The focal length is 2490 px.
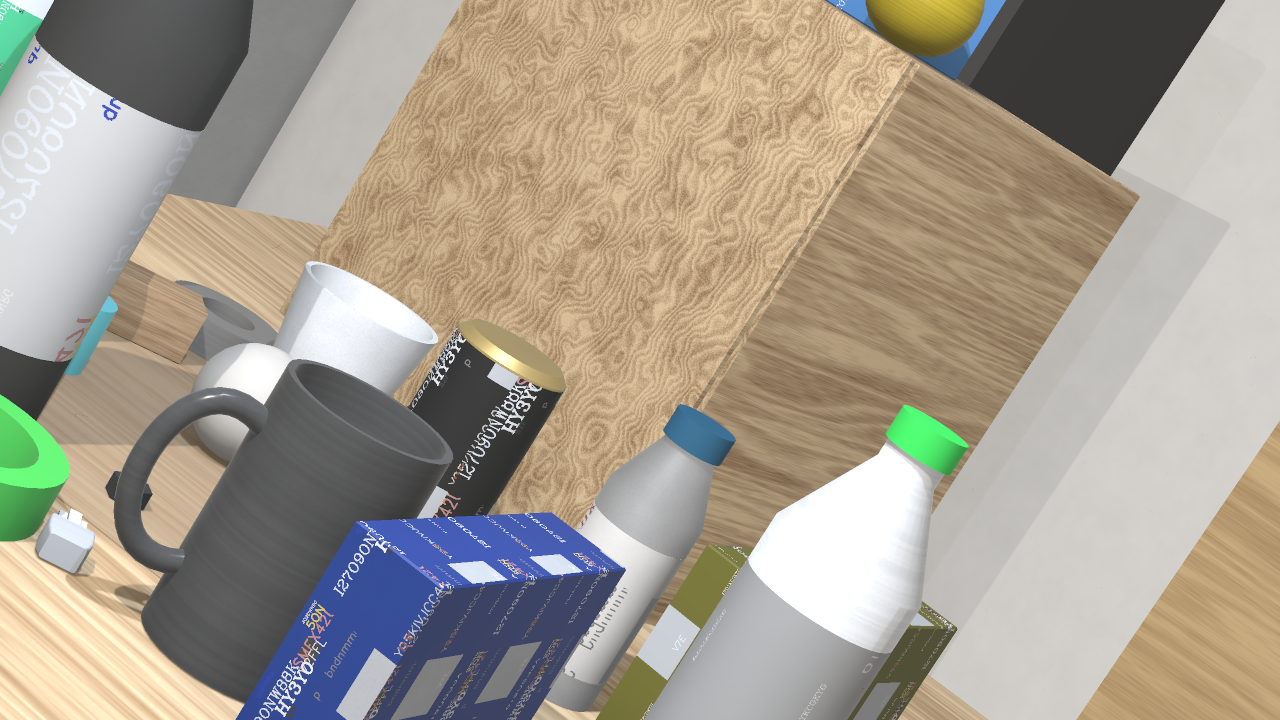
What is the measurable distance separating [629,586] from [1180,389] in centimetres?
255.3

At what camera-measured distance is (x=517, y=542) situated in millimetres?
944

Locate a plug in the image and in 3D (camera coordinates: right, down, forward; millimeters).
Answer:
(65, 540), at (-214, 67, 927)

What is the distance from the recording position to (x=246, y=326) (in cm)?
132.4

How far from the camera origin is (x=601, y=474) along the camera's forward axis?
1.270 metres

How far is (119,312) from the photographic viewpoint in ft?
4.039

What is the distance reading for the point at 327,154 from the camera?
184.11 inches

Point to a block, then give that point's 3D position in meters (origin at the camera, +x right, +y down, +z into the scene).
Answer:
(156, 312), at (-0.240, -0.024, 1.236)

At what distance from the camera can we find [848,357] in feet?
4.234

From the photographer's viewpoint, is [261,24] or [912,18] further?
[261,24]

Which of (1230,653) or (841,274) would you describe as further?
(1230,653)

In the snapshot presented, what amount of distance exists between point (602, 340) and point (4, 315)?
38.5 centimetres

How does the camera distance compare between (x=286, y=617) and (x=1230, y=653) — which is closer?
(x=286, y=617)

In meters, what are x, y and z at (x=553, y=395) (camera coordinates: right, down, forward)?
(-0.036, 0.015, 1.042)

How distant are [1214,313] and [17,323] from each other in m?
2.747

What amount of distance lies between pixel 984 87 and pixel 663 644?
3.940 feet

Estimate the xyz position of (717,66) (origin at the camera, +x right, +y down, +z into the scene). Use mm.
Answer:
(40, -152, 1287)

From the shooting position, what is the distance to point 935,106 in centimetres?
123.0

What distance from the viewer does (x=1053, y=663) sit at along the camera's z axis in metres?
3.558
